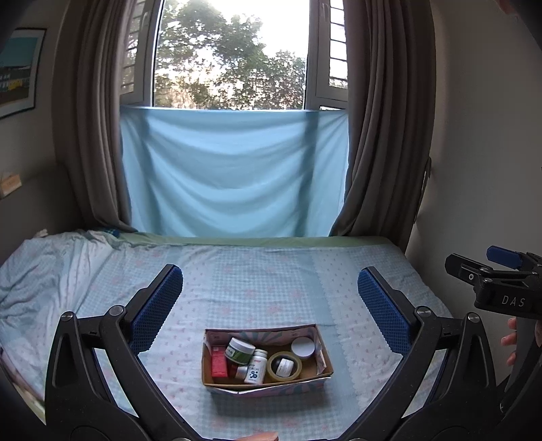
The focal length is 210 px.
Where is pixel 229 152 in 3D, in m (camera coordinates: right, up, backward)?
(-0.215, 0.289, -1.054)

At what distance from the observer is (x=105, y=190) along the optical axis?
832mm

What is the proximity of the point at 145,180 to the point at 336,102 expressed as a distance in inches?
46.19

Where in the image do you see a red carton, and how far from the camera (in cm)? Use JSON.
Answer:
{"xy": [219, 363], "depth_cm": 43.3}

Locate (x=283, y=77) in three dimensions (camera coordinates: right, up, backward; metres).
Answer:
(0.067, 0.686, -0.951)

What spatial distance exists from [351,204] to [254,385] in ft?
2.98

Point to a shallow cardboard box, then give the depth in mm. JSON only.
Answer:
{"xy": [324, 355], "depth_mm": 432}

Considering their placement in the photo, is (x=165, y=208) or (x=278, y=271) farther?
(x=165, y=208)

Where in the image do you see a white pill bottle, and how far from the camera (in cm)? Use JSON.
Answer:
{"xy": [256, 366], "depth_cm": 42.6}

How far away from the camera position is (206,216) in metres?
1.20

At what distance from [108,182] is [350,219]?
4.278 feet

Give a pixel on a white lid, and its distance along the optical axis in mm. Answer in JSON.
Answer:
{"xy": [303, 348], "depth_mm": 493}

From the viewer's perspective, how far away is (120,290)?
0.63 meters

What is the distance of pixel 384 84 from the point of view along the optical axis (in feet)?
2.32

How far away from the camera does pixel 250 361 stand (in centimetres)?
44.2

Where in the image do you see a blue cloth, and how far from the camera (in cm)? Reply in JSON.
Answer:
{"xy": [234, 176], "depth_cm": 111.1}

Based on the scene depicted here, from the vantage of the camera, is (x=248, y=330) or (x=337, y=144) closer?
(x=248, y=330)

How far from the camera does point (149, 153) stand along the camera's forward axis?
3.313 feet

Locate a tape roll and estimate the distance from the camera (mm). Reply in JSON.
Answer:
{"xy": [284, 365], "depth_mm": 436}

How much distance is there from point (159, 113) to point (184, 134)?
19.7cm

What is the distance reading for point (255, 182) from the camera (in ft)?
3.73

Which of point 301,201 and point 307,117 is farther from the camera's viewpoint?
point 301,201

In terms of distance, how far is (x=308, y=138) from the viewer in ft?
3.46
